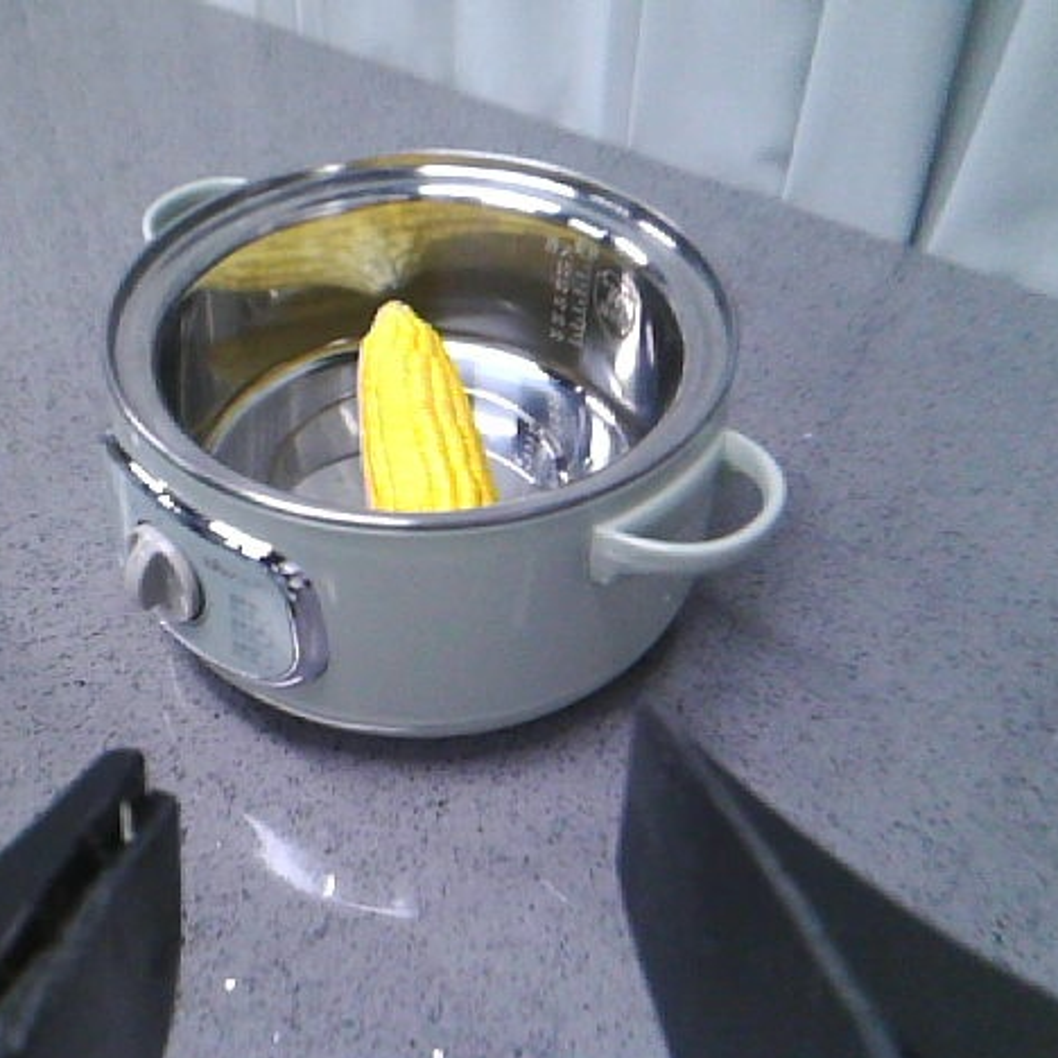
| the yellow corn-the pot closer to camera | the pot |
| the pot width across | 21.5 centimeters |
